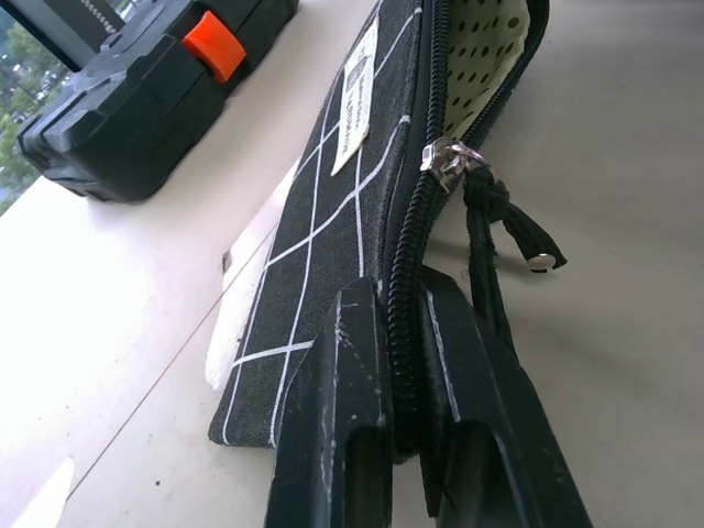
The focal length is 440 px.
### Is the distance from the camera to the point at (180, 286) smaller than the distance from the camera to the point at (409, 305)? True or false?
False

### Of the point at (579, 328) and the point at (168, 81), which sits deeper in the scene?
That's the point at (168, 81).

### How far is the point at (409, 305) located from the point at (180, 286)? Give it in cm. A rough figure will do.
That's roughly 18 cm.

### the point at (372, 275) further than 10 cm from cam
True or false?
False

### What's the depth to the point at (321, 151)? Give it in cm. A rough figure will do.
Its depth is about 18 cm.

